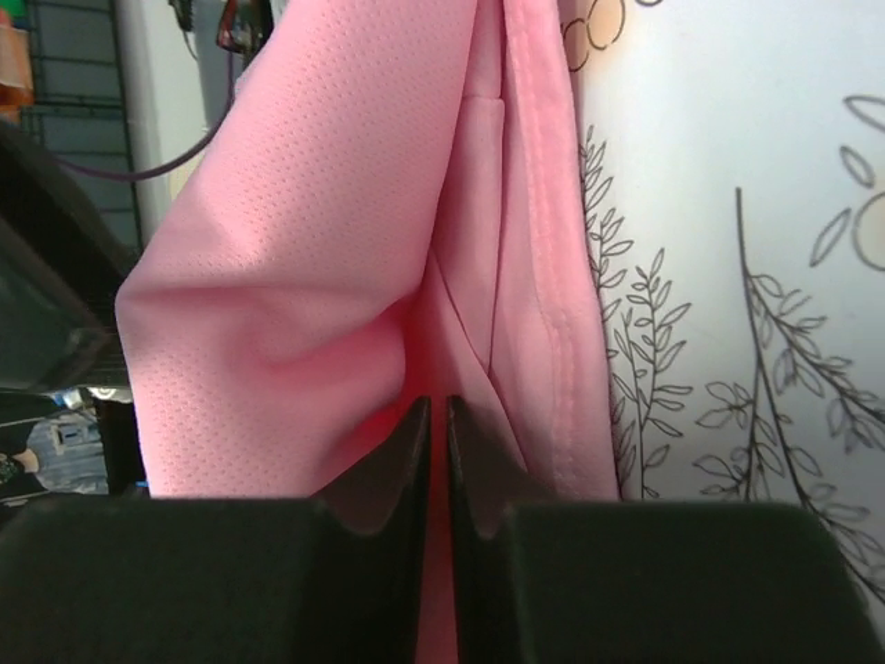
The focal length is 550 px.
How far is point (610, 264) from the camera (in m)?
0.10
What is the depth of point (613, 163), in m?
0.09
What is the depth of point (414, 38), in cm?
9.8
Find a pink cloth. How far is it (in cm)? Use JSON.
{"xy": [367, 249], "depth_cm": 11.1}
